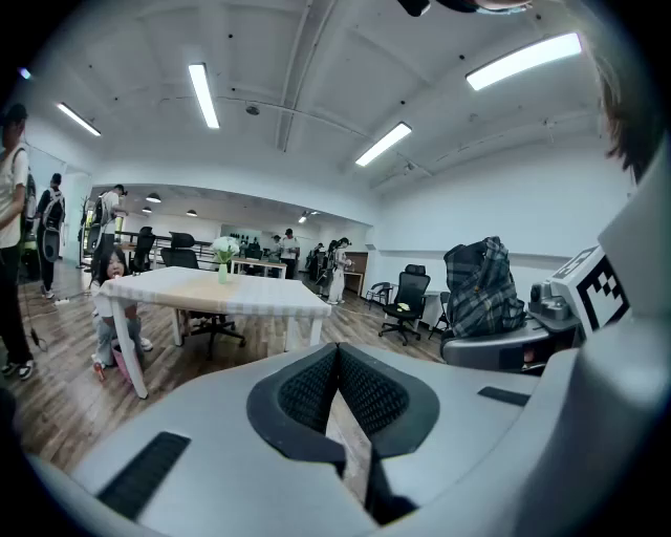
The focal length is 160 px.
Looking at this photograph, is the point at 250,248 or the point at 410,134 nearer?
the point at 410,134

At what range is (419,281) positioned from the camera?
8.879 ft

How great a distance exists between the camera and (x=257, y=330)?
207.2cm

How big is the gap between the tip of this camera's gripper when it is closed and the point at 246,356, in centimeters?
193.3

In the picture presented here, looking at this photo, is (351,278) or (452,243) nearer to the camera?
(452,243)

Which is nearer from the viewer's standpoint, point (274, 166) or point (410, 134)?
point (410, 134)

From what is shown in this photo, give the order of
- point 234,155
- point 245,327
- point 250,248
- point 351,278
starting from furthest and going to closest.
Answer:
point 351,278
point 250,248
point 234,155
point 245,327

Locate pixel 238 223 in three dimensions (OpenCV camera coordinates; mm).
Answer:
(-3619, -1623, 5227)

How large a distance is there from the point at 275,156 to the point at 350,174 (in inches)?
82.68

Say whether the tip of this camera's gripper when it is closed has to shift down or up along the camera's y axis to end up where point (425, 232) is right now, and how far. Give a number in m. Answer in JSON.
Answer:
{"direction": "up", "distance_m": 0.837}

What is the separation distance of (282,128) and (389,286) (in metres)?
4.515

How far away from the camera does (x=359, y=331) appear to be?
2644 mm

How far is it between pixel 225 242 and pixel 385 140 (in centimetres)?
269.9

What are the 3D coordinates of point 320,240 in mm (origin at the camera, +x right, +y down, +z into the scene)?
(-672, -1132, 6554)

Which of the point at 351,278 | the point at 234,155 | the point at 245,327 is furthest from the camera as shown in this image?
the point at 351,278

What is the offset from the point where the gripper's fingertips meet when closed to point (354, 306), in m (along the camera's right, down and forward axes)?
(0.483, 0.985, 4.003)

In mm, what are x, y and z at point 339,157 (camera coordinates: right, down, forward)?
(73, -2859, 3643)

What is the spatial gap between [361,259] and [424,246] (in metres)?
2.351

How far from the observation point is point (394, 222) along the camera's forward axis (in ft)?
13.317

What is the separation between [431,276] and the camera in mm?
3052

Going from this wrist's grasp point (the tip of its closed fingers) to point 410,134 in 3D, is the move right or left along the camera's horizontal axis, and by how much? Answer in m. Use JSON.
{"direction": "right", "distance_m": 1.345}

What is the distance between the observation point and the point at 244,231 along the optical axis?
212.01 inches

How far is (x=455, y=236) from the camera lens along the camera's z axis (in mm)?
2569

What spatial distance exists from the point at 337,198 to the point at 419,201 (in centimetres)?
214.2

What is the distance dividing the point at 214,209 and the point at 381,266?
6107 mm

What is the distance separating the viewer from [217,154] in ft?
9.414

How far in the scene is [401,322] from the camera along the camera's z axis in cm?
257.5
